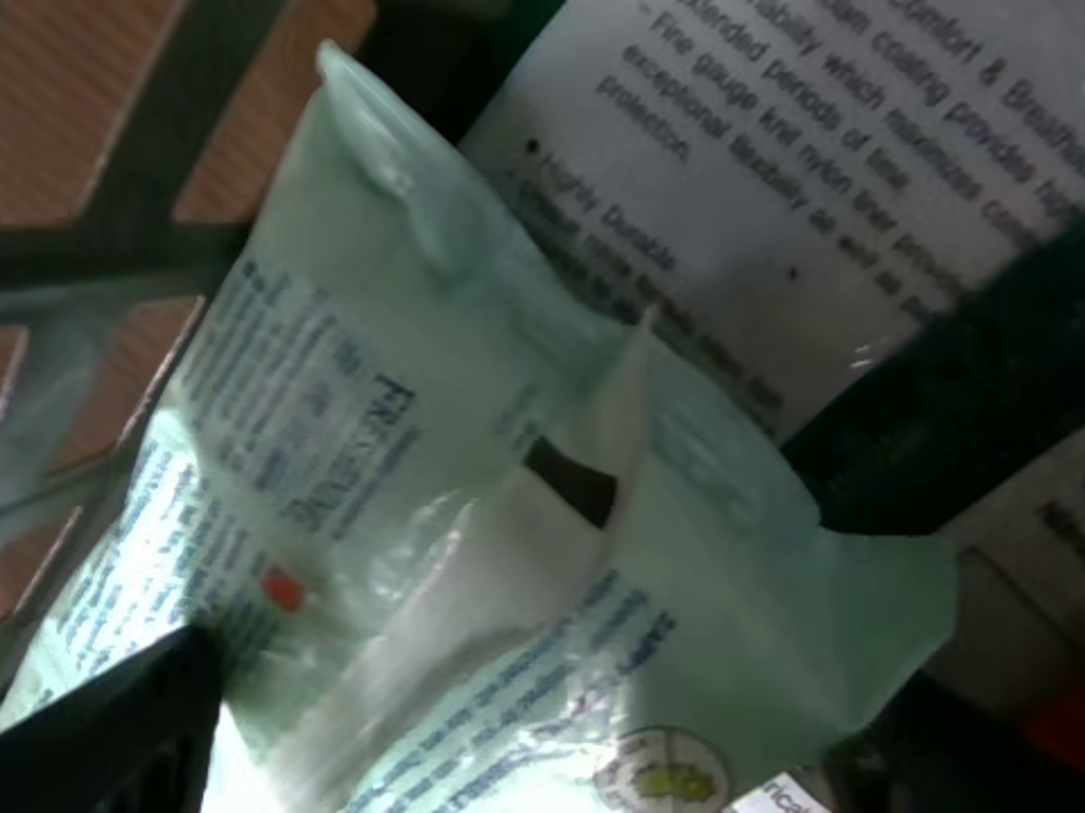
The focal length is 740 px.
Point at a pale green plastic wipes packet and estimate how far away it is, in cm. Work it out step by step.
Location: (509, 656)
Edge pixels: (168, 387), (861, 725)
Apparent size = sqrt((861 - 168)^2 + (725 - 387)^2) = 771 px
Actual size ≈ 7.6 cm
Depth = focal length * actual size / apparent size = 740 * 7.6 / 771 = 7.3 cm
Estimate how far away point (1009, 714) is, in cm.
8.6
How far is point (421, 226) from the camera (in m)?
0.068
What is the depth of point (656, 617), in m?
0.064
